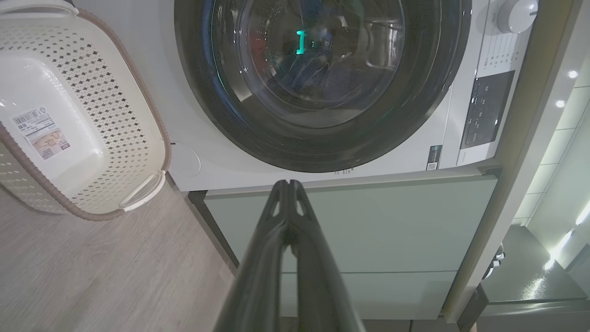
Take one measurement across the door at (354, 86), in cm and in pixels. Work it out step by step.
Physical size ≈ 47.9 cm
Edges: (190, 86), (450, 86)
Apparent size = 450 - 190 = 260 px
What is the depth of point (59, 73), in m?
0.394
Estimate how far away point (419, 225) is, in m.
0.629
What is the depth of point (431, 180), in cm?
54.6
